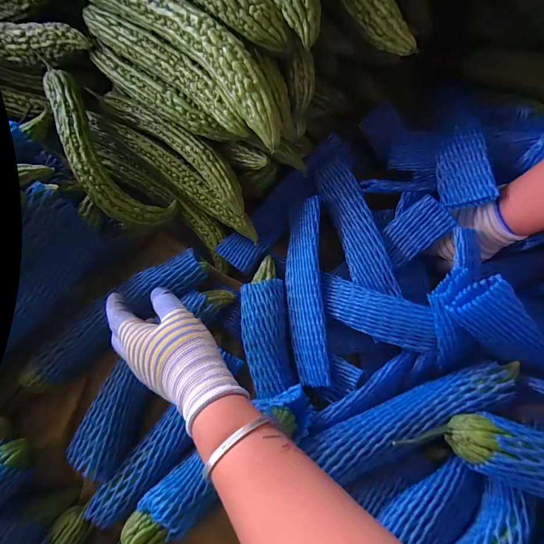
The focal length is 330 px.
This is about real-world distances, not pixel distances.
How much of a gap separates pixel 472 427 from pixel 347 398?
123 millimetres

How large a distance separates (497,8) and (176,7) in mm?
381

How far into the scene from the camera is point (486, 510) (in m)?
0.336

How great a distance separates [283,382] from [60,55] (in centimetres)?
51.4

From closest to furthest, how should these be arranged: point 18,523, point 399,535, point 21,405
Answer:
point 399,535 < point 18,523 < point 21,405

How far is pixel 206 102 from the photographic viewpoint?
1.152 feet

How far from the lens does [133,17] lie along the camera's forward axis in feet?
1.220

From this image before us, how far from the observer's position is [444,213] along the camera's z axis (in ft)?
1.261

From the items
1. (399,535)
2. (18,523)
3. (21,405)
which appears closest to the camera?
(399,535)

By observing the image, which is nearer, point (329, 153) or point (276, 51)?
point (276, 51)

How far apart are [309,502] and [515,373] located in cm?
29.2

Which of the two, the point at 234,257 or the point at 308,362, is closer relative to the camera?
the point at 308,362

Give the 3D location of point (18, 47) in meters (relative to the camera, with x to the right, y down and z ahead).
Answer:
(-0.340, -0.301, 0.441)

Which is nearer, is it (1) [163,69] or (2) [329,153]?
(1) [163,69]

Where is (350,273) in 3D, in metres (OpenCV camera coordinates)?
(0.099, 0.002, 0.418)

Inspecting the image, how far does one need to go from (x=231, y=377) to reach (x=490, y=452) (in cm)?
25.8

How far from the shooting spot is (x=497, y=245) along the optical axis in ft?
1.259

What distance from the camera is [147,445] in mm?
386

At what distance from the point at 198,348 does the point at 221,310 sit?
0.537 ft

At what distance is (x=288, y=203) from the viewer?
462 mm

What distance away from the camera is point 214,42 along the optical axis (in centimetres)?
31.5

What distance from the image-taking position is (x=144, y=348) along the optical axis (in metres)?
0.276

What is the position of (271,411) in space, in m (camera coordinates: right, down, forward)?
(-0.001, 0.140, 0.329)
